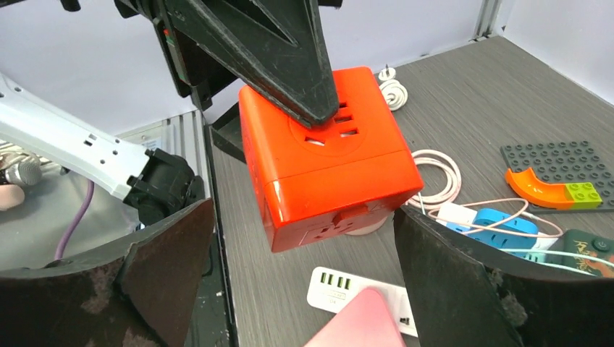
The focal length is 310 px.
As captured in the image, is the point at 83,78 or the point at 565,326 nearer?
the point at 565,326

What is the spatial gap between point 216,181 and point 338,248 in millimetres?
267

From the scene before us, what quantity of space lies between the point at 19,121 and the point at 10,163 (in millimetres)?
415

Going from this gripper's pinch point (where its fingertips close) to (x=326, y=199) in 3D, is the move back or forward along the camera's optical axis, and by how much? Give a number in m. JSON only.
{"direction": "back", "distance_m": 0.038}

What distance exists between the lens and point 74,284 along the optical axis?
62 mm

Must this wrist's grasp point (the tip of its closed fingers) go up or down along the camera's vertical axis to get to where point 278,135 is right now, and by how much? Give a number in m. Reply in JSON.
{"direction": "up", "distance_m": 0.031}

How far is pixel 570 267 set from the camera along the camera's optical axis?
30.9cm

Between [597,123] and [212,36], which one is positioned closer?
[212,36]

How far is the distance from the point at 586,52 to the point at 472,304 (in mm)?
742

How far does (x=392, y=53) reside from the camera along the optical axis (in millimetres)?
770

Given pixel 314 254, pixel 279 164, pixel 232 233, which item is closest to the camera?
pixel 279 164

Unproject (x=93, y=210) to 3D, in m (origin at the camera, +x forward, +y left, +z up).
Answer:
(0.582, 0.404, -0.068)

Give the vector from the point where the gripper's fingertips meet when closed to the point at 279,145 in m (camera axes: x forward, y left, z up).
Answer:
(-0.034, 0.008, 0.027)

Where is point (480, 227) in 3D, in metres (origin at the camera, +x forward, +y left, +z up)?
(0.351, -0.194, -0.060)

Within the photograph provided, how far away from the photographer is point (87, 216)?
1.885 ft

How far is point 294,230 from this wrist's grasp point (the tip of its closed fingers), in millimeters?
31

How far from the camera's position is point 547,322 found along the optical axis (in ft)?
0.182

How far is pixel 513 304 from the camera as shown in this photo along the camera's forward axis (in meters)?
0.062

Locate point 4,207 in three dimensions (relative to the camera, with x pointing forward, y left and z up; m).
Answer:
(0.594, 0.582, -0.064)

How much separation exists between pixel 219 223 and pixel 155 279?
444 mm

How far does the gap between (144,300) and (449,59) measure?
77.0 cm

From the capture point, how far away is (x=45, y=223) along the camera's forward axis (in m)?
0.580

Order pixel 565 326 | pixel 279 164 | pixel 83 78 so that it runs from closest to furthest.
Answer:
1. pixel 565 326
2. pixel 279 164
3. pixel 83 78

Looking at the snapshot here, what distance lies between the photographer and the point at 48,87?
59.2cm

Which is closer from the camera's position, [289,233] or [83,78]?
[289,233]

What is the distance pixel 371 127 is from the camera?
125 mm

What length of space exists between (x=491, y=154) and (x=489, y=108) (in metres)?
0.120
